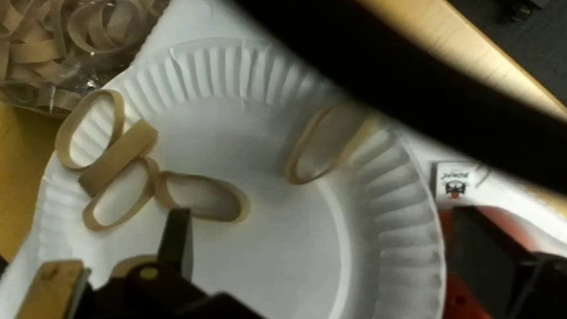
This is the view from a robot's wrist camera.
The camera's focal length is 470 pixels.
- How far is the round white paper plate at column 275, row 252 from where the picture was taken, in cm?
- about 25.8 centimetres
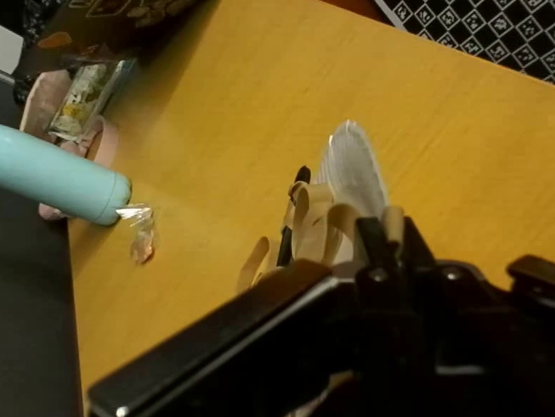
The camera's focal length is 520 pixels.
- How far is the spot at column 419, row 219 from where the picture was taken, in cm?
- about 29.5 centimetres
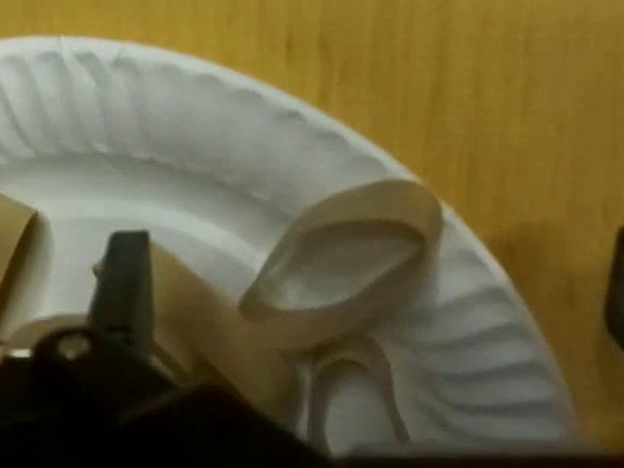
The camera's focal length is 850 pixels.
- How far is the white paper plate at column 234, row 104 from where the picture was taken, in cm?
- about 17.2 centimetres
